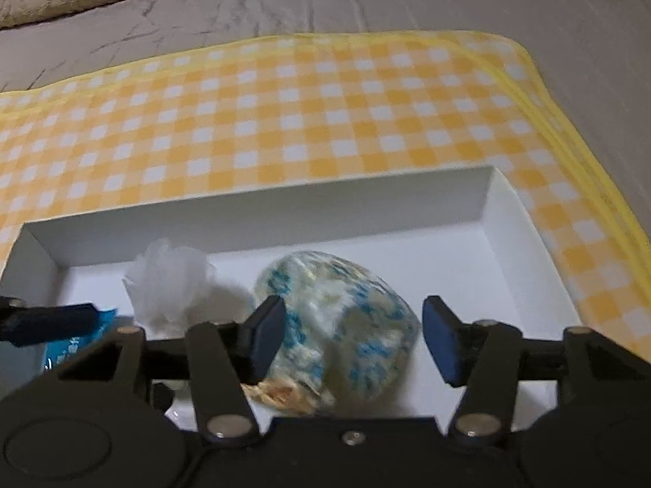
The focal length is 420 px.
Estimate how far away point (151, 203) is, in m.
0.231
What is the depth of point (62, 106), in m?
0.391
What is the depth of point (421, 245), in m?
0.267
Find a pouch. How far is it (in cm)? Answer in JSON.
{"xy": [349, 326], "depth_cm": 18.8}
